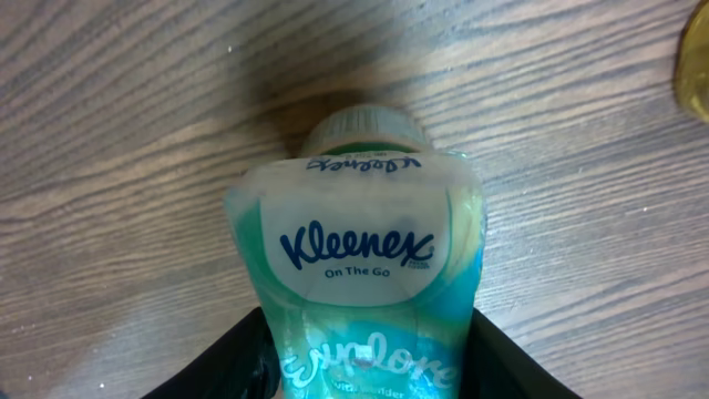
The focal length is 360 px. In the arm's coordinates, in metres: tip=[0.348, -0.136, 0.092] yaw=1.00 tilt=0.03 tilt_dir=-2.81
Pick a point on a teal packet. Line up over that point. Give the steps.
Teal packet: pixel (358, 220)
Where the gripper would land: (352, 327)
Offset right in the image ≈ 0.001 m
Offset up in the image ≈ 0.039 m
Image right, in the arm's axes = (cos(yaw), sin(yaw)) = (cos(1.00), sin(1.00)) = (0.540, 0.841)
Image up, in the arm's axes = (-sin(yaw), cos(yaw)) = (-0.841, 0.540)
Move = offset right * image right + offset up * image up = 0.001 * (0.540, 0.841) + 0.039 * (-0.841, 0.540) = (-0.032, 0.022) m
New position = tip + move = (0.348, -0.136) + (-0.032, 0.022) = (0.316, -0.114) m
Distance to move = sqrt((-0.032)^2 + 0.022^2) = 0.039 m
Already lined up (within 0.02 m)? 0.039 >= 0.02, so no
